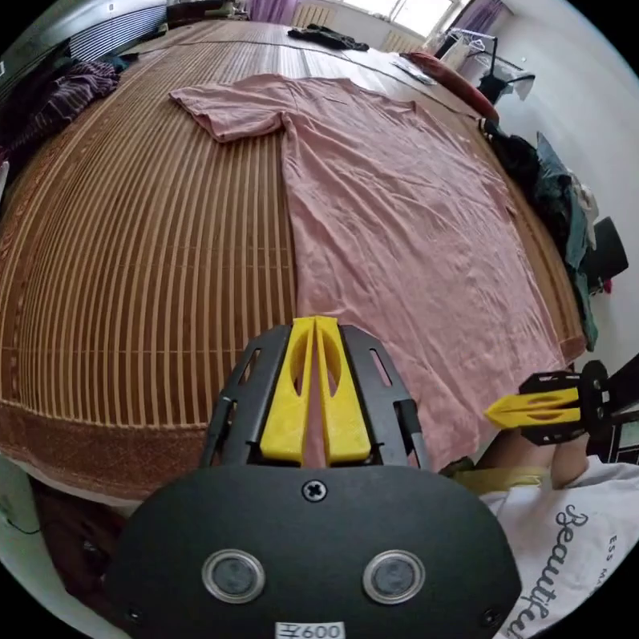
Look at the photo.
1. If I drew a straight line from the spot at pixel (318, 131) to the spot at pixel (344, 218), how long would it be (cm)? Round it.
~23 centimetres
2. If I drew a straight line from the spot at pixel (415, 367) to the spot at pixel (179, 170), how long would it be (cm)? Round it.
~46 centimetres
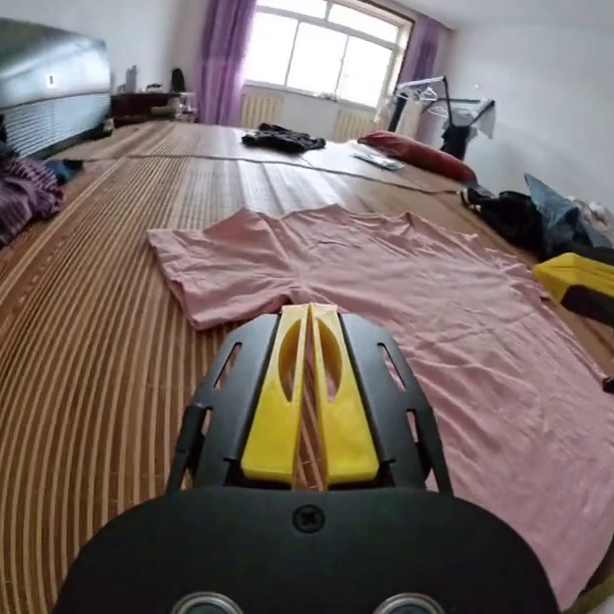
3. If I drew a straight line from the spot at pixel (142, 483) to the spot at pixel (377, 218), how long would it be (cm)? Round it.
~90 centimetres
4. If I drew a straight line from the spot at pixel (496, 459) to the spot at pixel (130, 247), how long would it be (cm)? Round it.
~77 centimetres
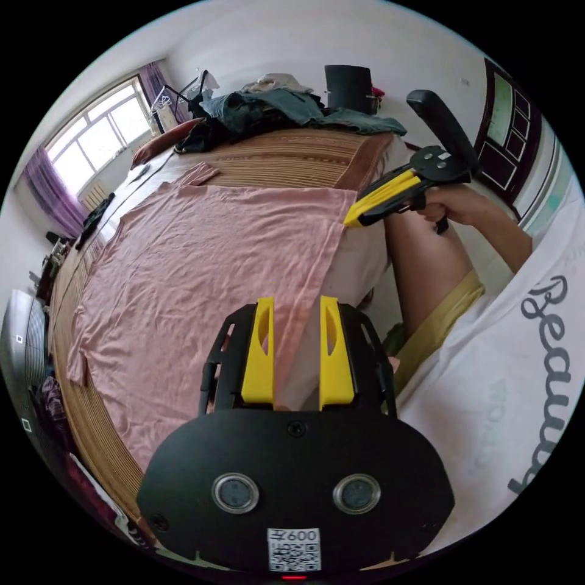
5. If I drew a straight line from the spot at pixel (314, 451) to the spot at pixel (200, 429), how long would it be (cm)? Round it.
~4 centimetres
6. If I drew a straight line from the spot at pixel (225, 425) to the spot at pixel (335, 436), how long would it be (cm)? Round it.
~4 centimetres
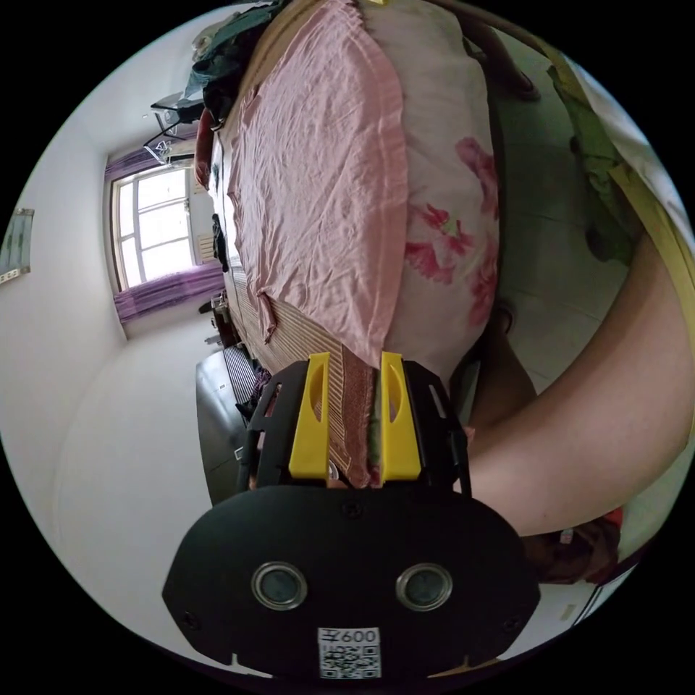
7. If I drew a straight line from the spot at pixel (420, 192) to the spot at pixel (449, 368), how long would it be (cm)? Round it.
~31 centimetres
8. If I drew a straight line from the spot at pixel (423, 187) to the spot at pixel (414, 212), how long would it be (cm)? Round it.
~4 centimetres
